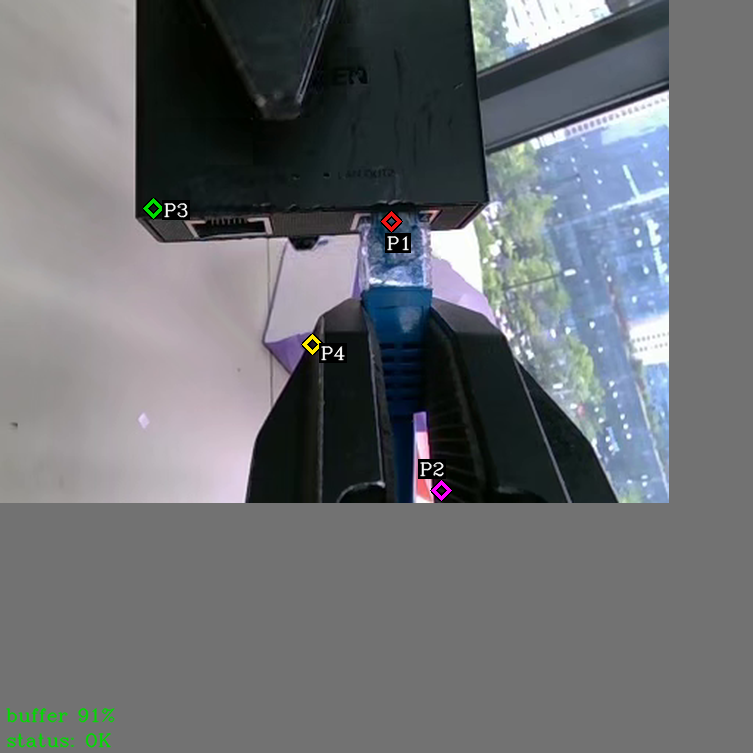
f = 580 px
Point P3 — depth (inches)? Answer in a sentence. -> From the lens, point P3 is about 3.8 inches away.
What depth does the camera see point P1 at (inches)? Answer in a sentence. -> Seen from the camera, point P1 lies at a depth of 3.9 inches.
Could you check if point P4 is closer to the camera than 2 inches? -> No.
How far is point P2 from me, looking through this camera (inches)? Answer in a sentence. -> The estimated depth of point P2 from the camera is 2.9 inches.
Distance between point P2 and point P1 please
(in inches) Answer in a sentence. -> The estimated distance from point P1 to point P2 is 1.7 inches.
